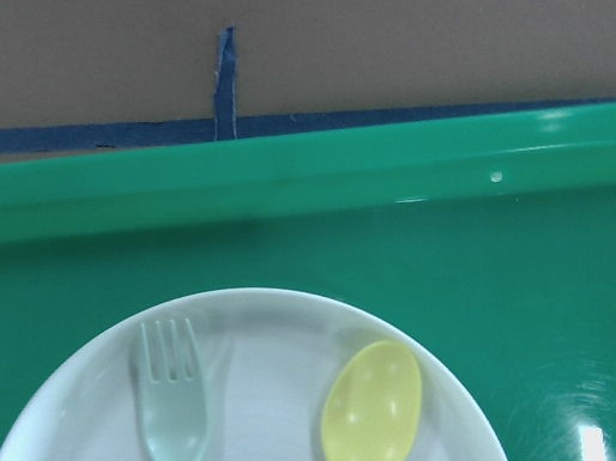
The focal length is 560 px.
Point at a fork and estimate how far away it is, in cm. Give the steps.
Pixel: (174, 407)
Endpoints: (138, 424), (206, 417)
Span in the image = sqrt((206 - 138)^2 + (424 - 417)^2) = 68 px
Real span ≈ 2.6 cm
Distance = focal length * real span / span in the image = 560 * 2.6 / 68 = 21.4 cm
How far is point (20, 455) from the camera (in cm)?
20.4
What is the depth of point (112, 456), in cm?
21.1
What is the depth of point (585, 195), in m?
0.215
